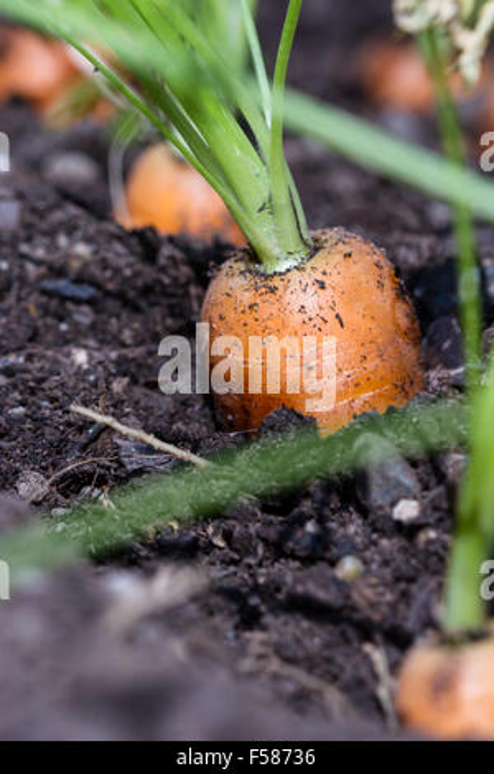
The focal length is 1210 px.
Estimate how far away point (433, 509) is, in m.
0.20
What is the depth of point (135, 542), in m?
0.22
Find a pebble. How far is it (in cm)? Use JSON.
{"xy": [384, 475], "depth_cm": 20.9}
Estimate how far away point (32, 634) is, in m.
0.17
